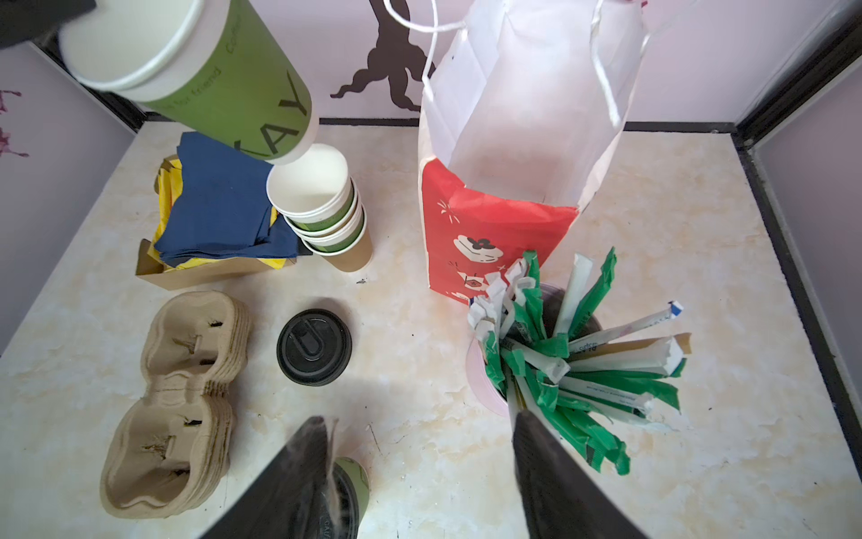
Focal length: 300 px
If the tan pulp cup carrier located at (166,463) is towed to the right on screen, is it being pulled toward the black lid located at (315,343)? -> yes
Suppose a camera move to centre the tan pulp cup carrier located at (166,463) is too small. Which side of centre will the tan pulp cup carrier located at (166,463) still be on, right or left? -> left
